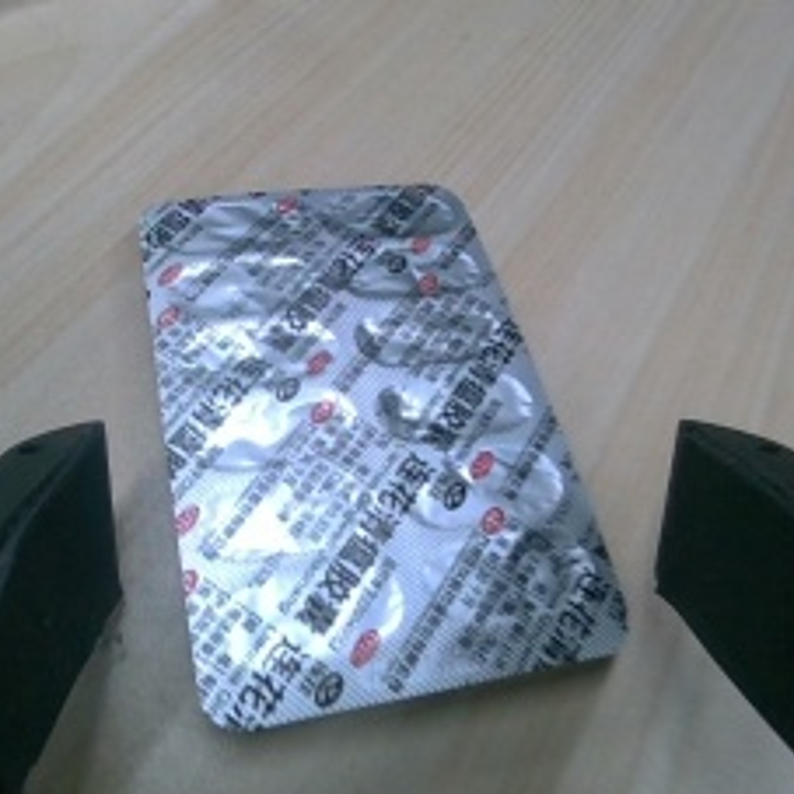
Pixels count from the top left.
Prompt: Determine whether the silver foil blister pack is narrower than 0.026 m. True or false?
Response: False

